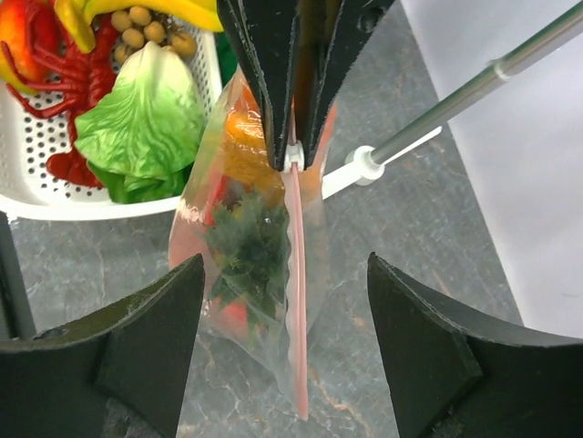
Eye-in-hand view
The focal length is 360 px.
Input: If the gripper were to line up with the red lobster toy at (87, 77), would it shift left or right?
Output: Confirmed: left.
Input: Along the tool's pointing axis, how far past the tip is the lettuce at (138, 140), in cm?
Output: 20 cm from the fingertips.
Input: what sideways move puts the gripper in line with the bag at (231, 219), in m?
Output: 0.03 m to the left or so.
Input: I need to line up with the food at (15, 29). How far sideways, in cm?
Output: 27 cm to the left, roughly.
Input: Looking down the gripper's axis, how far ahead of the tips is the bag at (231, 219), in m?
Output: Around 0.06 m to go.
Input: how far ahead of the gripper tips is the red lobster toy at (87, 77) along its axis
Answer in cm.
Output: 29 cm more.
